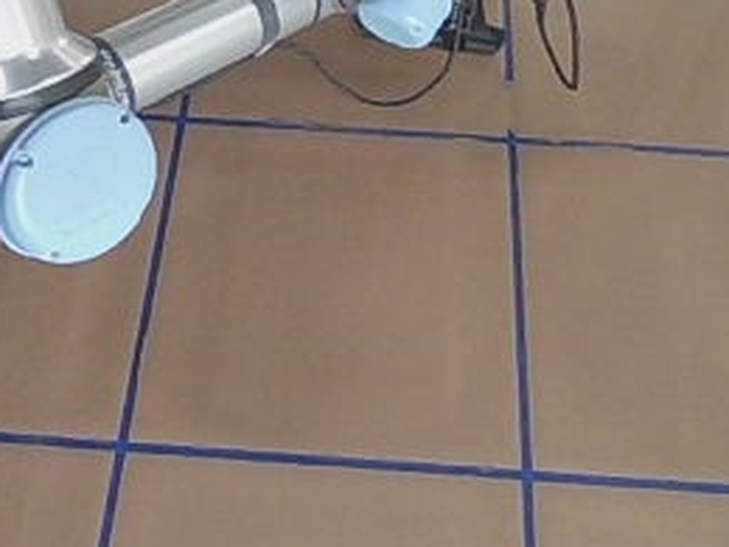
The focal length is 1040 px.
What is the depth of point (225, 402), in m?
1.05
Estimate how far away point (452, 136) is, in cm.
124.0
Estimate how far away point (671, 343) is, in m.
1.09
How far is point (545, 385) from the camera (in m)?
1.06
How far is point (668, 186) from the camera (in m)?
1.20
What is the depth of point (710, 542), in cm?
97.2
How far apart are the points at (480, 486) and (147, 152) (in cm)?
51.4
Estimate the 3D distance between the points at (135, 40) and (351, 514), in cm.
48.9
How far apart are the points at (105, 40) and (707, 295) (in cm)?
69.4
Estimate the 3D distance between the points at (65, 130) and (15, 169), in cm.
4.0
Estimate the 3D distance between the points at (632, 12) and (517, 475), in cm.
64.8
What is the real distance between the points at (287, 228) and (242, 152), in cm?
11.8
